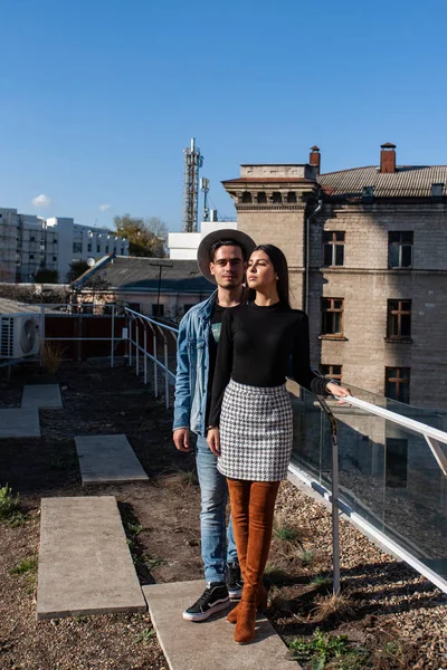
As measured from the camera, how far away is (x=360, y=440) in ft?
12.4

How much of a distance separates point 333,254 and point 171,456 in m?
36.1

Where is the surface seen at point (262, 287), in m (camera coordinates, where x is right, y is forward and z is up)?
(0.16, 2.87, 0.19)

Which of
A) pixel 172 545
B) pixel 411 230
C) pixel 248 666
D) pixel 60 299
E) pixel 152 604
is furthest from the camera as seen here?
pixel 411 230

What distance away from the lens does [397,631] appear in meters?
2.94

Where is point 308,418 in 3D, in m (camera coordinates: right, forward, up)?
(0.54, 4.41, -0.52)

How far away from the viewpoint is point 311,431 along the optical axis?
14.8 ft

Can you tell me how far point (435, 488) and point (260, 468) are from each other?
75 cm

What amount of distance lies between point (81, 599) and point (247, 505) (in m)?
0.97

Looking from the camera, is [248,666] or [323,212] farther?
[323,212]

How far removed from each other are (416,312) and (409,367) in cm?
324

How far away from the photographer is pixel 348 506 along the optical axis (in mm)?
3645

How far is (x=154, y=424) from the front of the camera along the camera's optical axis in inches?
309

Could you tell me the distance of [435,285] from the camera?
40156 mm

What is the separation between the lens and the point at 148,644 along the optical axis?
2.90 meters

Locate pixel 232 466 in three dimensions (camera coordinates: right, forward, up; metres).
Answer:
(0.04, 2.87, -0.54)

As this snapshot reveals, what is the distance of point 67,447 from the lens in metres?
6.76

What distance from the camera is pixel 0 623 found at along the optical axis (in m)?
3.13

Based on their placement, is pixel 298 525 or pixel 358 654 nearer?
pixel 358 654

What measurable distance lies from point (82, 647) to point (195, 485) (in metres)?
2.54

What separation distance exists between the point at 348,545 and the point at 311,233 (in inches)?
1491

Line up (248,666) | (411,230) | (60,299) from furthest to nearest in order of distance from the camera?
(411,230)
(60,299)
(248,666)

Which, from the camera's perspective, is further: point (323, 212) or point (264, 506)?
point (323, 212)
